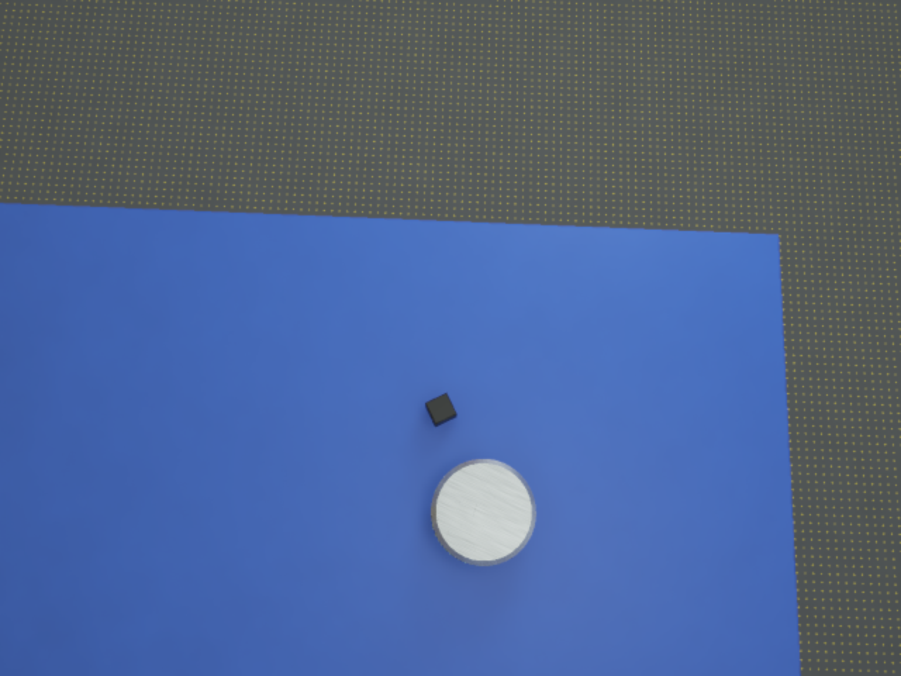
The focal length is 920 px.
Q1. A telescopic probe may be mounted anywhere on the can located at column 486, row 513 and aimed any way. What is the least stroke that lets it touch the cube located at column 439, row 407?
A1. roughly 39 mm

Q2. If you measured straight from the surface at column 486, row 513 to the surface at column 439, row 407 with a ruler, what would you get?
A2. roughly 96 mm

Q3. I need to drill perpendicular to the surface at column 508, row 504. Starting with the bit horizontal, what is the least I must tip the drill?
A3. roughly 90°

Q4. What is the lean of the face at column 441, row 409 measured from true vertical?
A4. roughly 90°

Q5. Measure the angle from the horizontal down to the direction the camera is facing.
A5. roughly 77°

